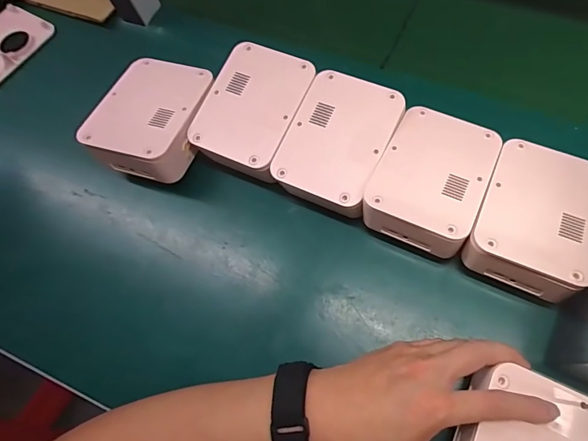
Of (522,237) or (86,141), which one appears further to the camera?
(86,141)

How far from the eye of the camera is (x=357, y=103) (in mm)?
372

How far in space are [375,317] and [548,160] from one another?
0.214 metres

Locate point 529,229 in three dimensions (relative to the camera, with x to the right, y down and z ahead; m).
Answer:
(0.195, 0.007, 0.292)

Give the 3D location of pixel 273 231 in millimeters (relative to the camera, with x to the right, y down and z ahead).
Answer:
(-18, 11, 404)

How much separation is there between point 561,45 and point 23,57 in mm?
673

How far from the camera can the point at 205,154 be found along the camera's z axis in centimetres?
43.4

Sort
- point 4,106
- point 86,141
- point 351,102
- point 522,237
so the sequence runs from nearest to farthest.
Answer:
point 522,237 < point 351,102 < point 86,141 < point 4,106

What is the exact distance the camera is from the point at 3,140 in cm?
60.4

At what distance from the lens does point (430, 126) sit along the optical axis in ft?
1.172

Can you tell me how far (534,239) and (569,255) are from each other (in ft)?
0.093

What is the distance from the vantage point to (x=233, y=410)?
11.72 inches

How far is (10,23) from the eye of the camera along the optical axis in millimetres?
588

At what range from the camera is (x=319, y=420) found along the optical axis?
26.7 cm

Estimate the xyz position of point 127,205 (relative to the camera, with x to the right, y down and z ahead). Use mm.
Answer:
(-178, -17, 458)

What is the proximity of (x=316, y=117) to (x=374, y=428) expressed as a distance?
27.5 cm

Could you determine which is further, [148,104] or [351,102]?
[148,104]

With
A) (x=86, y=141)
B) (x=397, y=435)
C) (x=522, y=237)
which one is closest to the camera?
(x=397, y=435)

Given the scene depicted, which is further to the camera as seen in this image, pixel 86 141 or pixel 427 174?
pixel 86 141

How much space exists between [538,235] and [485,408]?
141 mm

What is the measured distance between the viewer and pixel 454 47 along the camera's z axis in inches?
16.59

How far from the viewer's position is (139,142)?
16.13 inches

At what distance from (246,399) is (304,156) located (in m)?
0.217
